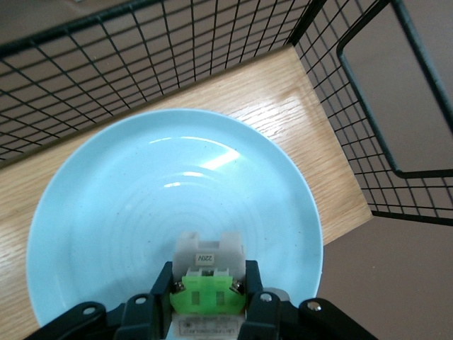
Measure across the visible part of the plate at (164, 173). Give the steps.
Physical size ~ 17.7 cm
Edge pixels: (32, 222), (313, 200)
Size in pixels = sqrt((313 - 32)**2 + (222 - 200)**2) = 282 px
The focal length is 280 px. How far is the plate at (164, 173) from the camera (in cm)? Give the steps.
Distance from the camera = focal length * physical size / size in pixels = 280 * 17.7 / 282 = 17.6 cm
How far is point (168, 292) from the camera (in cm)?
13.4
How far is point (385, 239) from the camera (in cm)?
38.9
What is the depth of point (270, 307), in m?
0.11
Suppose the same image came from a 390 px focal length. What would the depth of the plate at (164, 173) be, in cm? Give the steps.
Distance from the camera = focal length * physical size / size in pixels = 390 * 17.7 / 282 = 24.5 cm
